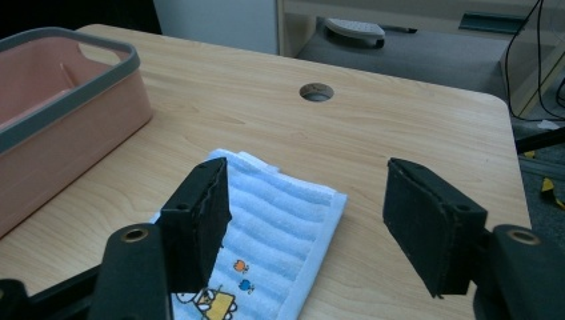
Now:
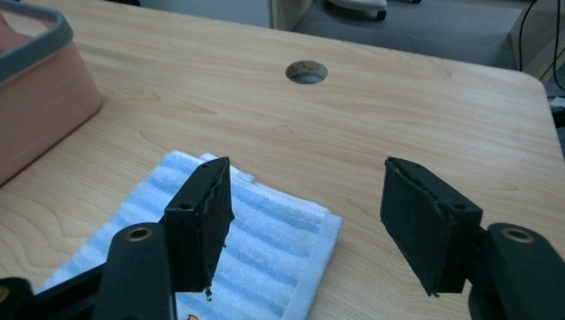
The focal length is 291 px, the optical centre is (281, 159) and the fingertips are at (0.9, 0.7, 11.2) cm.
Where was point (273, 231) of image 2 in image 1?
[296, 206]
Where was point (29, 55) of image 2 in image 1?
[112, 78]
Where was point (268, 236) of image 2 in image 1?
[292, 210]
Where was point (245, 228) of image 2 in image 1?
[275, 204]
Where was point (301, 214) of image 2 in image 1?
[317, 193]
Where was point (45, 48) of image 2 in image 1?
[122, 73]
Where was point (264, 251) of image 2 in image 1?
[289, 219]
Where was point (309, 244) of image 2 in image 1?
[323, 214]
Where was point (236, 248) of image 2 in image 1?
[268, 218]
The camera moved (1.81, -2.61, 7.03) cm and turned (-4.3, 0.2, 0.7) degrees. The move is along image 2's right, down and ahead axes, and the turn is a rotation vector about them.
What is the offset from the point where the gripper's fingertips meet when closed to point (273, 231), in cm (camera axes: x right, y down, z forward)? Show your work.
Same point in image 1: (296, 206)
Lens distortion: small
Corrected for the turn = (296, 206) rotated by (4.3, -0.2, -0.7) degrees = (295, 184)
Disparity in y = 184 - 231 = -47 px
Pixels from centre = 184 - 159 = 25 px
Depth = (focal length × move down - pixels from centre × move ahead) / disparity = (291 × (-2.61) - 25 × 7.03) / (-47) = (-759.51 - 175.75) / (-47) = -935.26 / (-47) = 19.9 cm
Right of the camera = (x - centre x) × depth / focal length = (273 - 281) × 19.9 / 291 = -0.5 cm
Down from the camera = (y - centre y) × depth / focal length = (231 - 159) × 19.9 / 291 = 4.9 cm
From the fingertips = (right, down, depth) - fingertips = (-0.5, 4.9, 19.9) - (0.9, 0.7, 11.2) = (-1.4, 4.2, 8.7) cm
Between the fingers? no
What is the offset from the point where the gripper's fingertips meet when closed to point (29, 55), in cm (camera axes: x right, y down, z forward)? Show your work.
Same point in image 1: (112, 78)
Lens distortion: small
Corrected for the turn = (112, 78) rotated by (4.3, -0.2, -0.7) degrees = (105, 56)
Disparity in x = 105 - 29 = 76 px
Pixels from centre = 105 - 281 = -176 px
Depth = (focal length × move right - pixels from centre × move ahead) / disparity = (291 × 1.81 - (-176) × 7.03) / 76 = (526.71 - (-1237.28)) / 76 = 1763.99 / 76 = 23.2 cm
Right of the camera ≈ -20.3 cm
Down from the camera ≈ -8.4 cm
From the fingertips = (right, down, depth) - fingertips = (-20.3, -8.4, 23.2) - (0.9, 0.7, 11.2) = (-21.2, -9.1, 12.0) cm
Between the fingers? no
